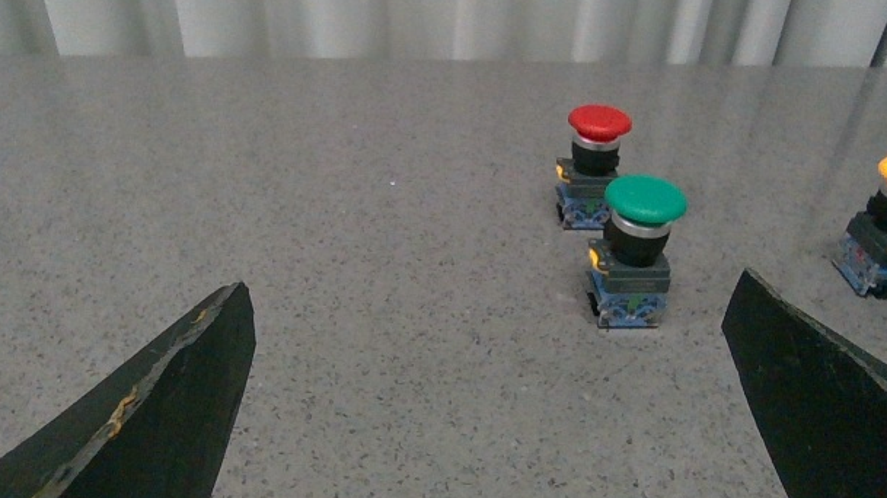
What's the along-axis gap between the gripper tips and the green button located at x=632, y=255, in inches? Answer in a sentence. Moving straight along its axis, the tool tip reaches the level of the green button located at x=632, y=255 after 5.9 in.
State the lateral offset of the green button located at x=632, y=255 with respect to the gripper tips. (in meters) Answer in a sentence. The lateral shift required before the jaws line up with the green button located at x=632, y=255 is 0.092 m right.
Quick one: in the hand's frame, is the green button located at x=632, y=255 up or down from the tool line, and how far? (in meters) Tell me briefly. The gripper should go 0.108 m down.
